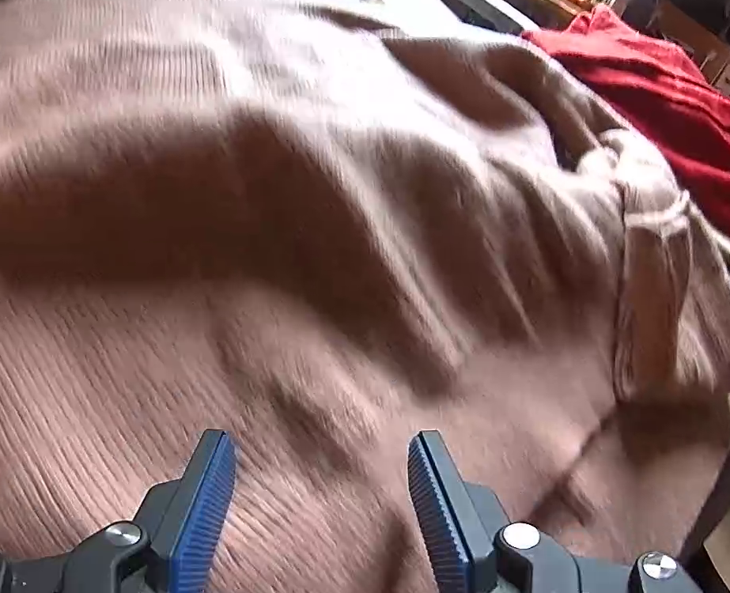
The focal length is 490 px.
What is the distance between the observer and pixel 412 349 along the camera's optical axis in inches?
6.49

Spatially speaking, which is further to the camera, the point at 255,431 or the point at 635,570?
the point at 255,431

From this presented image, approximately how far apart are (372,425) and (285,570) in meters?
0.051

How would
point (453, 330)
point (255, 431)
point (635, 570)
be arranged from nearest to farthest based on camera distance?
point (635, 570)
point (255, 431)
point (453, 330)

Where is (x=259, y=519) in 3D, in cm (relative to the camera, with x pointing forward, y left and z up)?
(11.9, 2.7, -6.0)

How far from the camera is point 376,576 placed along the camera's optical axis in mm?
121

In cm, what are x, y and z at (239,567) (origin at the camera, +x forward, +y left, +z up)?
(10.9, 3.1, -7.0)

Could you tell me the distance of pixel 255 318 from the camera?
0.156 metres

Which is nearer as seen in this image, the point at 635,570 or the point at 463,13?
the point at 635,570

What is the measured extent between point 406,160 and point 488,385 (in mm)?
89

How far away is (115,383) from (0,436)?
0.130 feet

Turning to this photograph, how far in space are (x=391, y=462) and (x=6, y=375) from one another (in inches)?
4.72

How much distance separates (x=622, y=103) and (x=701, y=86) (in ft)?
0.549

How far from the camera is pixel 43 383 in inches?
4.67

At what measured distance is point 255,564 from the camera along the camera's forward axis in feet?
0.363

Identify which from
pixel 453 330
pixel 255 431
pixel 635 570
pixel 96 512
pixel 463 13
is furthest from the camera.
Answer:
pixel 463 13

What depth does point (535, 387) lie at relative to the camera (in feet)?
0.572

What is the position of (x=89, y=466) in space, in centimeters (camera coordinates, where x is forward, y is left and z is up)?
(11.1, 7.3, -4.6)

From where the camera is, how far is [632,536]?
149 mm

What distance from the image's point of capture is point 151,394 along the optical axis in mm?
132

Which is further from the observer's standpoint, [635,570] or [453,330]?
[453,330]

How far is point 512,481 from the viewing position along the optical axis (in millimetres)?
146

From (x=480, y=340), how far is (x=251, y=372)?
0.281 ft
